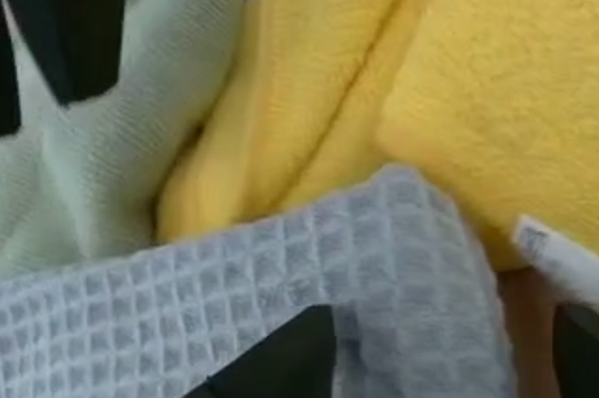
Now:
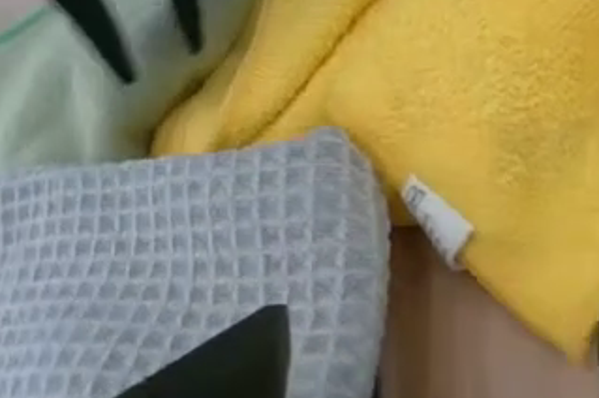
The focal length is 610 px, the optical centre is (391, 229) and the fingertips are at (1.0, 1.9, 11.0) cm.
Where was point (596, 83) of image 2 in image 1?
out of view
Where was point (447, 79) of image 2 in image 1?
[543, 81]
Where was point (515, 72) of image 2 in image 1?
out of view
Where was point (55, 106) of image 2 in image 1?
[30, 187]
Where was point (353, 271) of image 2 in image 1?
[466, 354]
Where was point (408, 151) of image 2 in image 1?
[511, 183]
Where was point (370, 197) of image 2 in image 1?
[465, 248]
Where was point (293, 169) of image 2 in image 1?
[363, 225]
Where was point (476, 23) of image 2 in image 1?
[565, 1]
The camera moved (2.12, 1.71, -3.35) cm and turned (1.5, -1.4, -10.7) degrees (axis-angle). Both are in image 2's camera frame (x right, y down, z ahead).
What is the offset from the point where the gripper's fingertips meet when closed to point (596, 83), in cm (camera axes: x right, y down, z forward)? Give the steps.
Match in image 1: out of view, so can't triangulate
Depth ~ 14.3 cm
Right of the camera = (x - centre x) * depth / focal length = (596 - 391) * 14.3 / 610 = 4.8 cm
Down from the camera = (y - centre y) * depth / focal length = (83 - 229) * 14.3 / 610 = -3.4 cm
Offset = (right, down, depth) - fingertips = (4.8, -3.4, 14.3) - (1.0, 1.9, 11.0) = (3.8, -5.3, 3.3) cm
Between the fingers? no
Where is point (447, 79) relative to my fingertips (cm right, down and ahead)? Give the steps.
Match in image 1: (543, 81)
Lens distortion: small
Without the rotation = (543, 81) rotated by (-1.5, 1.4, 10.7) degrees = (581, 129)
Parallax in x = 581 - 447 = 134 px
Pixels from centre = 581 - 391 = 190 px
Depth = (focal length * move right - pixels from centre * move ahead) / parallax = (610 * 2.12 - 190 * (-3.35)) / 134 = (1293.2 - (-636.5)) / 134 = 1929.7 / 134 = 14.4 cm
Right of the camera = (x - centre x) * depth / focal length = (447 - 391) * 14.4 / 610 = 1.3 cm
Down from the camera = (y - centre y) * depth / focal length = (79 - 229) * 14.4 / 610 = -3.5 cm
Offset = (right, down, depth) - fingertips = (1.3, -3.5, 14.4) - (1.0, 1.9, 11.0) = (0.3, -5.4, 3.4) cm
Between the fingers? no
